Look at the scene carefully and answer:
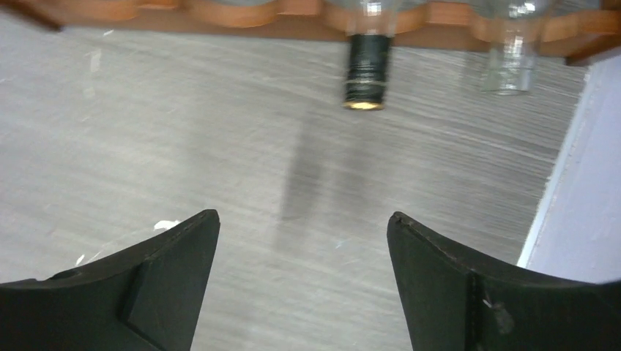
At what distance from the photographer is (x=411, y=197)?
0.253 meters

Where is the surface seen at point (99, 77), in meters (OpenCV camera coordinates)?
(-0.171, -0.084, 0.259)

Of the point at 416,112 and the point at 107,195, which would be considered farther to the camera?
the point at 107,195

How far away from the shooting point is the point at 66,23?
25.1cm

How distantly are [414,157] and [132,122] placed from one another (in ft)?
0.760

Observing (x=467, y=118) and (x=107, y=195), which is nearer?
(x=467, y=118)

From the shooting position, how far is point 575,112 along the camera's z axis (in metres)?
0.240

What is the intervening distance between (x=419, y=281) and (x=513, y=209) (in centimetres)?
19.0

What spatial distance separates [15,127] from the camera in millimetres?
266

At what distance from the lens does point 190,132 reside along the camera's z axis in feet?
0.849

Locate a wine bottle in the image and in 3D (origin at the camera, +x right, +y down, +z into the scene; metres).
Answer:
(365, 74), at (0.038, -0.069, 0.206)

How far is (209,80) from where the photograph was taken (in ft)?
0.833

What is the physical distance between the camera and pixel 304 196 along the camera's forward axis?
258 mm

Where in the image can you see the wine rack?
(220, 12)

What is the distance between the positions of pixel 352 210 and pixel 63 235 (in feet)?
0.823

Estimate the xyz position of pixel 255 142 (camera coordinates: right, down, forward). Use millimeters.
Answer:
(-41, -30, 256)

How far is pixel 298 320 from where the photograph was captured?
26.8cm

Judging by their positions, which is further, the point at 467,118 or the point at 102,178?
the point at 102,178

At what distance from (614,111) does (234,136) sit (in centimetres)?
29.3
